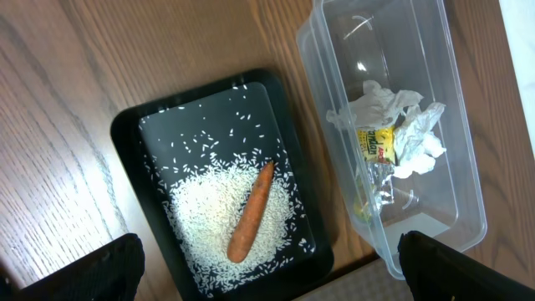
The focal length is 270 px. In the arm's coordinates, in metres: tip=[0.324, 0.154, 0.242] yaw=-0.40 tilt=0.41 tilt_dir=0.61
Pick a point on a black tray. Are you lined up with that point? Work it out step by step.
Black tray: at (151, 124)
Spot straight below the gripper: (222, 155)
Offset right in the picture: about -0.082 m
Offset up in the picture: about 0.037 m
Picture right, in the arm's axes = (cos(yaw), sin(yaw)) = (cos(-0.40), sin(-0.40)) = (0.921, -0.389)
Picture up, in the arm's axes = (-sin(yaw), cos(yaw)) = (0.389, 0.921)
Move = offset right * picture right + offset up * picture up = -0.082 * (0.921, -0.389) + 0.037 * (0.389, 0.921) = (-0.061, 0.066) m
New position = tip + move = (0.324, 0.154) + (-0.061, 0.066) = (0.263, 0.220) m
Distance to move = sqrt((-0.061)^2 + 0.066^2) = 0.090 m
Lined up (within 0.02 m)? 0.090 >= 0.02, so no
